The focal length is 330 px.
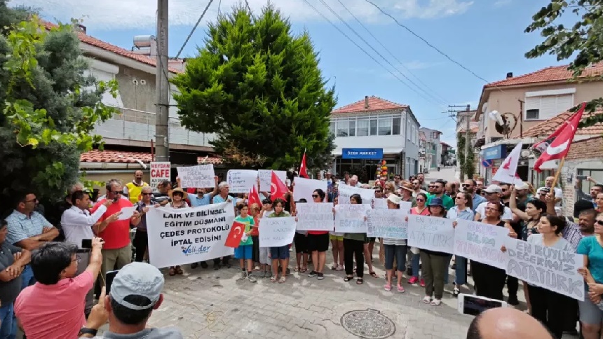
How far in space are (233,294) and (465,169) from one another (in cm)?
3245

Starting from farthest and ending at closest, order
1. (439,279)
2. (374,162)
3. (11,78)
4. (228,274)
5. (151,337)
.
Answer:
(374,162)
(228,274)
(439,279)
(11,78)
(151,337)

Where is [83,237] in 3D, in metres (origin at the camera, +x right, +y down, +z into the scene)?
(-3.17, 0.98, 4.59)

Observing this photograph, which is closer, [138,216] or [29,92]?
[29,92]

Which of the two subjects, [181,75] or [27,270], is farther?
[181,75]

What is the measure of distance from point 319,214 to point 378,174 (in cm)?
1706

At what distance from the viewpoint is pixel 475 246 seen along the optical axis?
5.18m

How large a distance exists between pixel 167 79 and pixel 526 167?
63.2 ft

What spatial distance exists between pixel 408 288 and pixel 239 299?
3.13 meters

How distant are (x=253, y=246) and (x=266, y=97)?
632 cm

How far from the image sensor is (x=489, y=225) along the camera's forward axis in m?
5.03

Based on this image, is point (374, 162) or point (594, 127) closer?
point (594, 127)

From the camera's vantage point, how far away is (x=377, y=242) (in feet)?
32.5

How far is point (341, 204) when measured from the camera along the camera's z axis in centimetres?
703

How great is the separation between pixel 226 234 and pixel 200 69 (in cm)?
701

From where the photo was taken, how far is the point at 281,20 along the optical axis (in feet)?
42.0

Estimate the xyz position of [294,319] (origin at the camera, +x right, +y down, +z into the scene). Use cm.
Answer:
(-12, 222, 478)

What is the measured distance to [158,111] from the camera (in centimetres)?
802

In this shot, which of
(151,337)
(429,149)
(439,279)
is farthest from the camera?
(429,149)

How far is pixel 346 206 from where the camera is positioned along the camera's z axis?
6.50 meters

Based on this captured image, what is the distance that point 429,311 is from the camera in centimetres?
520

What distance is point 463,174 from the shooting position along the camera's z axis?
34602 millimetres

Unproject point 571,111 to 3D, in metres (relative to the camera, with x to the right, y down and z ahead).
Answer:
(4.67, -1.00, 5.88)
